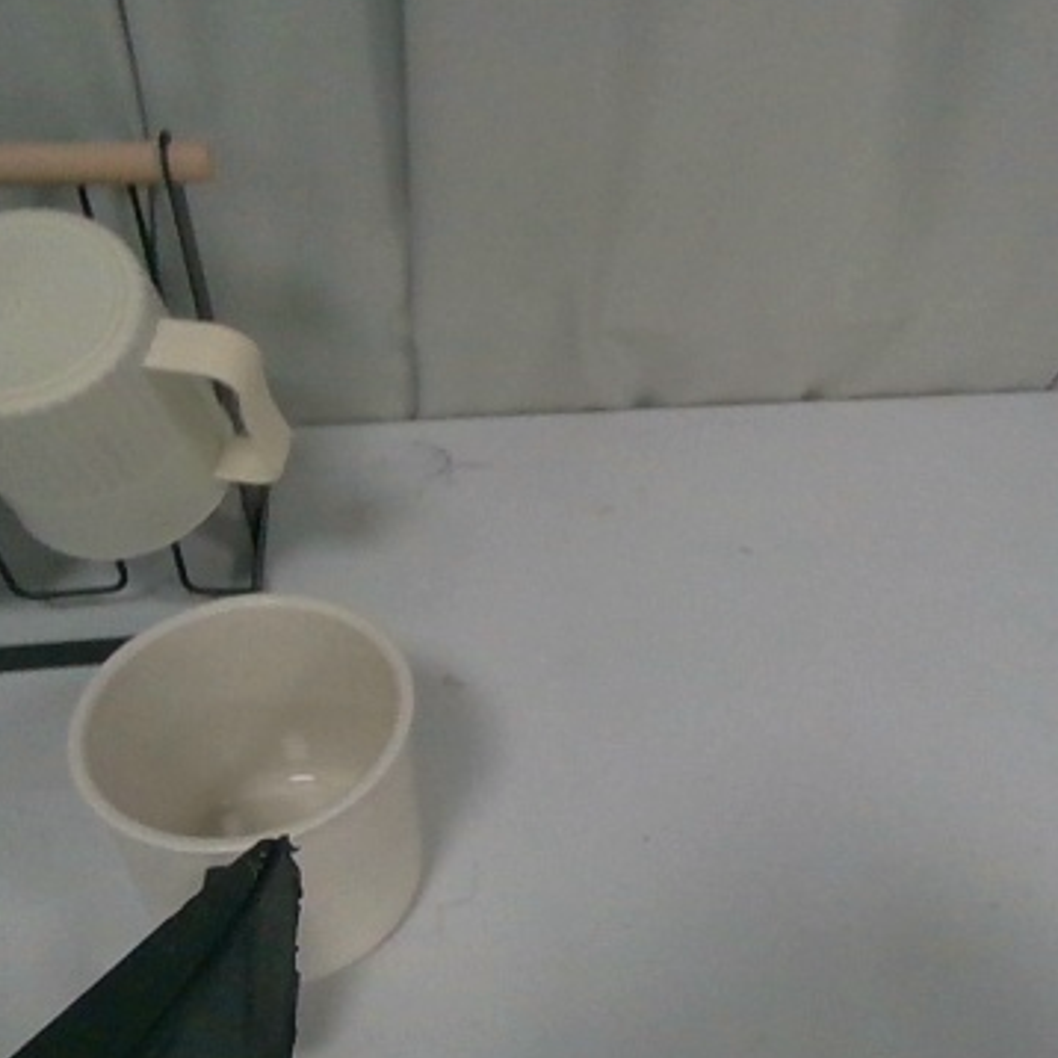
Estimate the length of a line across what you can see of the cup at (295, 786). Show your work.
True size ≈ 8.7 cm
Endpoints: (83, 799), (413, 780)
Apparent size = √((413 − 83)² + (799 − 780)²) = 331 px
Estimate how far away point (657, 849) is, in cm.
41.2
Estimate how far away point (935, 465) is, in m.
0.589
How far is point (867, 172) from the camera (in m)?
0.505
